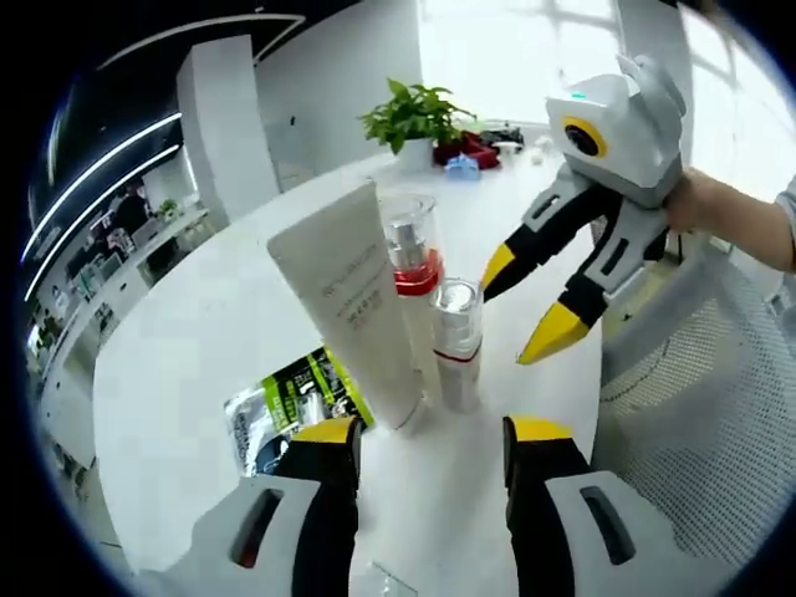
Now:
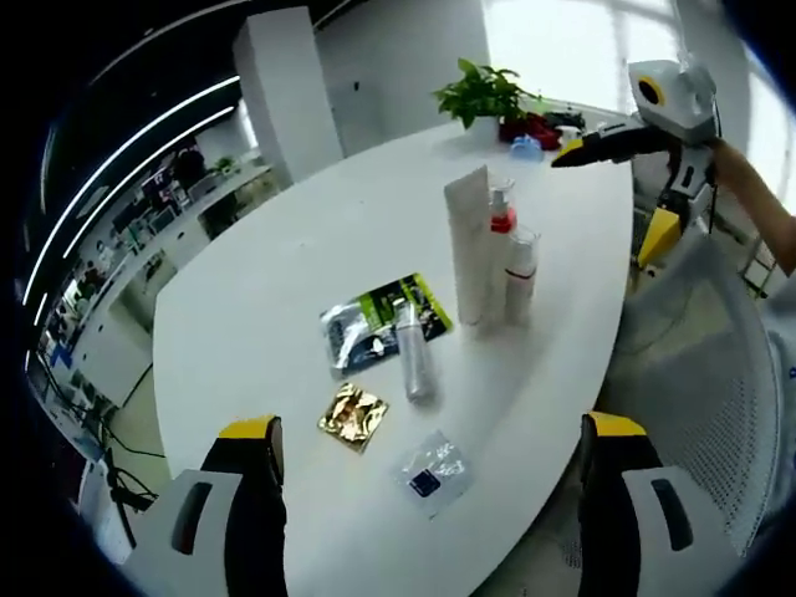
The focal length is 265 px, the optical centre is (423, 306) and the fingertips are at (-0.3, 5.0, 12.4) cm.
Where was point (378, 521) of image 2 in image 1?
out of view
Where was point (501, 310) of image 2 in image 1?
[439, 396]
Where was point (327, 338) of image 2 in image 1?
[233, 437]
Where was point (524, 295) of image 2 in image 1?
[466, 380]
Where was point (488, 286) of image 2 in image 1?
[409, 373]
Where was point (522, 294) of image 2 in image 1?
[464, 379]
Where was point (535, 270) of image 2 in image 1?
[479, 347]
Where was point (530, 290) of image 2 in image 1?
[474, 373]
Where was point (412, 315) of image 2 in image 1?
[316, 411]
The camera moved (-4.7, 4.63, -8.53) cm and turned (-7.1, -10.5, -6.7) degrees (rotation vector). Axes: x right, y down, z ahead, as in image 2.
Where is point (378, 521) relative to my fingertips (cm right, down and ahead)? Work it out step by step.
In image 1: out of view, so can't triangulate
Depth ≈ 17.9 cm
Right of the camera ≈ -4.1 cm
Down from the camera ≈ 19.6 cm
From the fingertips = (right, down, depth) - fingertips = (-4.1, 19.6, 17.9) - (-0.3, 5.0, 12.4) = (-3.8, 14.6, 5.5) cm
Between the fingers? no
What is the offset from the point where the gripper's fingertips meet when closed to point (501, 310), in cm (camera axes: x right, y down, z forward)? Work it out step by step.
In image 1: (439, 396)
Lens distortion: small
Corrected for the turn = (439, 396) rotated by (7.1, 10.5, 6.7) degrees = (479, 366)
Parallax in y = 366 - 310 = 56 px
Pixels from centre = 366 - 306 = 60 px
Depth = (focal length · move down - pixels from centre · move ahead) / parallax = (265 · 4.63 - 60 · (-8.53)) / 56 = (1226.95 - (-511.8)) / 56 = 1738.75 / 56 = 31.0 cm
Right of the camera ≈ 9.5 cm
Down from the camera ≈ 0.5 cm
From the fingertips = (right, down, depth) - fingertips = (9.5, 0.5, 31.0) - (-0.3, 5.0, 12.4) = (9.8, -4.5, 18.6) cm
Between the fingers? no
